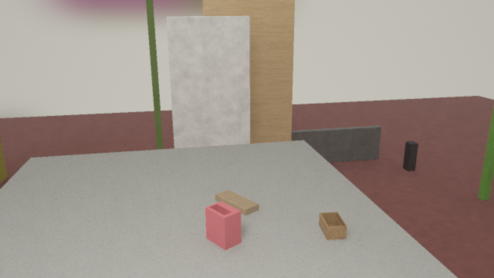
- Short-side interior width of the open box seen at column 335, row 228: 4.0cm
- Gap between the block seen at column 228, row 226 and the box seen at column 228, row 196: 9.6cm
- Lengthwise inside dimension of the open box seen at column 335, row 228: 6.5cm
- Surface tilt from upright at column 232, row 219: 1 deg
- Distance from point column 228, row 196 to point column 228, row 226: 23.7cm
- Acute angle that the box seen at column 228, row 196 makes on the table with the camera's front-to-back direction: 43 deg
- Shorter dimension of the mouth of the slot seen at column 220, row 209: 2.2cm
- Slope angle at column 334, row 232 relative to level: 90 deg
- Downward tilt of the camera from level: 17 deg
